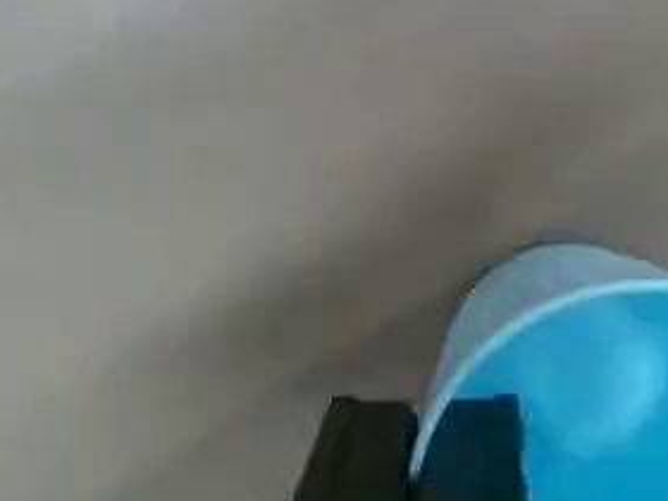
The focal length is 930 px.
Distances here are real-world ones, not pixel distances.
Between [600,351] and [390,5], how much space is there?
0.092m

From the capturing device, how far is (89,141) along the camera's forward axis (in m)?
0.219

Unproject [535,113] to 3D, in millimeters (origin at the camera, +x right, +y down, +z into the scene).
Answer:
(47, -32, 211)

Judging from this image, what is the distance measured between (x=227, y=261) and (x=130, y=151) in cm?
3.4

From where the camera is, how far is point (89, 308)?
23.1cm

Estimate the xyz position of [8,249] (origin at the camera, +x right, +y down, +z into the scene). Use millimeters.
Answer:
(-74, -1, 227)

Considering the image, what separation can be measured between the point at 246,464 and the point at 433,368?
2.05 inches

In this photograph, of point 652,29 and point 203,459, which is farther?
point 203,459

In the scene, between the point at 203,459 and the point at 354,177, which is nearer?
the point at 354,177

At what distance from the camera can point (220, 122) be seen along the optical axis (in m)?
0.216

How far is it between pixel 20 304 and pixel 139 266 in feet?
0.095

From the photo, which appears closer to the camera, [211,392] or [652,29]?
[652,29]

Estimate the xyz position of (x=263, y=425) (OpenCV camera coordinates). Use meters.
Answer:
(-0.016, 0.043, 0.238)

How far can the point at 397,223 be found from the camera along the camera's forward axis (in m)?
0.221

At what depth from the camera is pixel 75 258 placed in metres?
0.227

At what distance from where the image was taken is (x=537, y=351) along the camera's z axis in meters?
0.210

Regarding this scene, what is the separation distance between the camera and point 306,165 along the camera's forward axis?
218 millimetres

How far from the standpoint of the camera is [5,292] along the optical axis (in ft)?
0.756

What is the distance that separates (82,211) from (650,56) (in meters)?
0.137

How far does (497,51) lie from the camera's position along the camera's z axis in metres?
0.207
